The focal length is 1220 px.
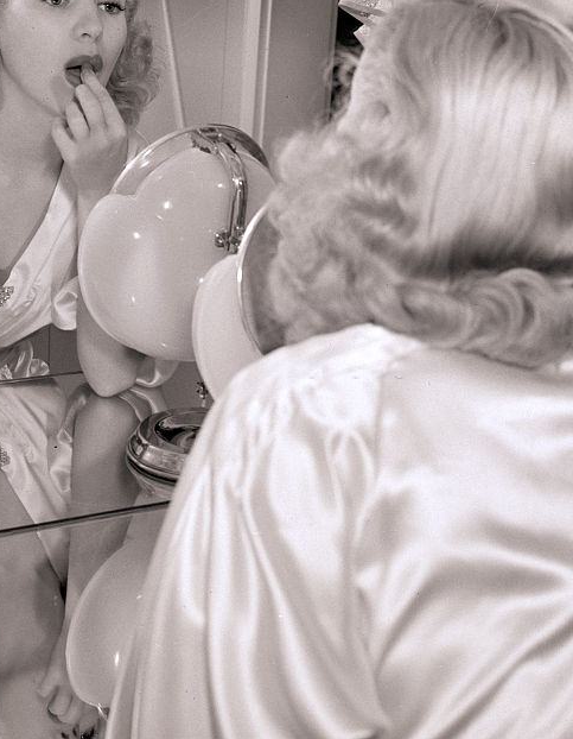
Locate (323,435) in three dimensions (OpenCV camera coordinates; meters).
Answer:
(0.03, 0.05, 0.91)

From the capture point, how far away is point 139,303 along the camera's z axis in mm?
1378

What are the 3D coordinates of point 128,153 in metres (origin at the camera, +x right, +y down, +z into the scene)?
(-0.19, -0.26, 1.49)

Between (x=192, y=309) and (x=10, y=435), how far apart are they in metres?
0.31

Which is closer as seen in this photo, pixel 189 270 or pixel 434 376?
pixel 434 376

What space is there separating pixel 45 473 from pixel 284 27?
0.61m

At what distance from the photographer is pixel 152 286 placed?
4.48 feet

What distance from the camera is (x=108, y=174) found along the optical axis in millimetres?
1483

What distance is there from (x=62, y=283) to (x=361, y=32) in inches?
18.7

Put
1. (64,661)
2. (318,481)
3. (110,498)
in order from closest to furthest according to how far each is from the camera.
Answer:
(318,481) → (64,661) → (110,498)

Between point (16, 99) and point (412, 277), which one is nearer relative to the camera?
point (412, 277)

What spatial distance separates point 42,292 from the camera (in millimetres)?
1514

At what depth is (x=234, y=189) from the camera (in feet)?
4.53

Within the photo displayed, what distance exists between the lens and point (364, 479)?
0.91m

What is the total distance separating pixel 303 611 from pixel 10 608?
438 millimetres

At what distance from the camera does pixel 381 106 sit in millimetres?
943

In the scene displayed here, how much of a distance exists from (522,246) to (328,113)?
30cm

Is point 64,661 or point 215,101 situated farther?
point 215,101

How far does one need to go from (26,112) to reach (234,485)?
0.71 m

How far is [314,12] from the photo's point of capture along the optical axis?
4.91ft

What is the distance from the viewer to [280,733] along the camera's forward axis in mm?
943

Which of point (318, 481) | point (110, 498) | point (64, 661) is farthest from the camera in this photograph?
point (110, 498)

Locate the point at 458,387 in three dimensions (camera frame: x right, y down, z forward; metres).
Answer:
(0.13, 0.01, 0.94)
